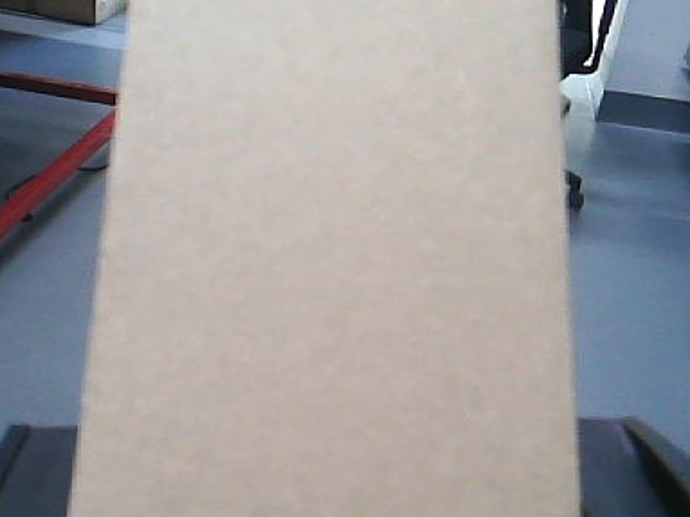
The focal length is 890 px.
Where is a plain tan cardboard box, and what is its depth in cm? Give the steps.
Pixel: (325, 501)
Opposite edges: (99, 266), (564, 266)
Apparent size = 564 - 99 = 465 px
True size: about 4.3 cm
Depth = focal length * true size / apparent size = 890 * 4.3 / 465 = 8.2 cm
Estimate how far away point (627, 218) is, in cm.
254.7
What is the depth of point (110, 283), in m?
0.081
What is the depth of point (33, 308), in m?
1.939
